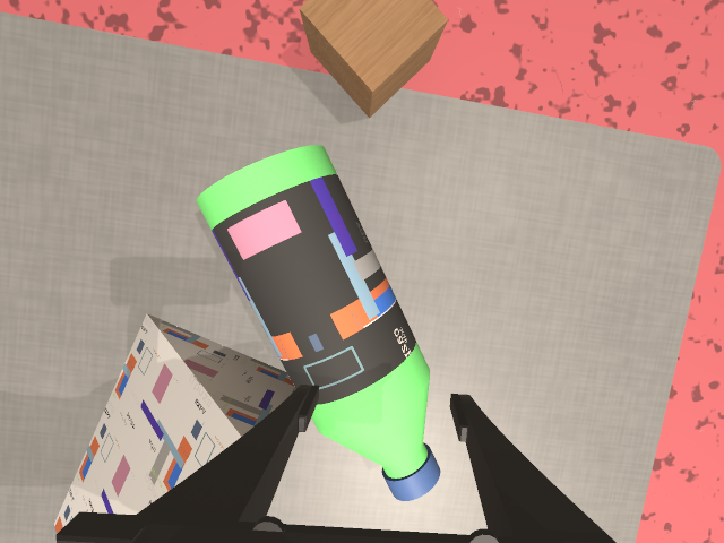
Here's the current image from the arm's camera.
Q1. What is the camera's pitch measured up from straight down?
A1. 7°

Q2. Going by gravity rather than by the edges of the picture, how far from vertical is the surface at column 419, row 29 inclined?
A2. 90°

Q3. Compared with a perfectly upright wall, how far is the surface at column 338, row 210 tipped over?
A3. 36°

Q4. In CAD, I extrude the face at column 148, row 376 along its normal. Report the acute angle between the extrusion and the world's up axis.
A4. 45°

